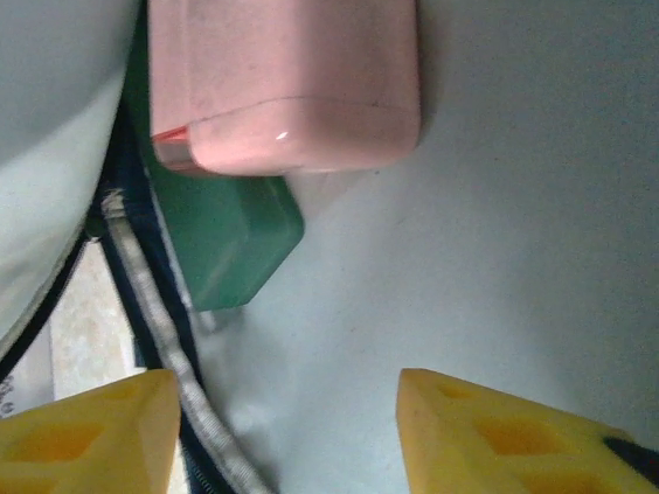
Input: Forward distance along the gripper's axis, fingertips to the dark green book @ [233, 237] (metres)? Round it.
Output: 0.09 m
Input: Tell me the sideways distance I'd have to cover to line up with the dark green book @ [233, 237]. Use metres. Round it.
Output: 0.02 m to the left
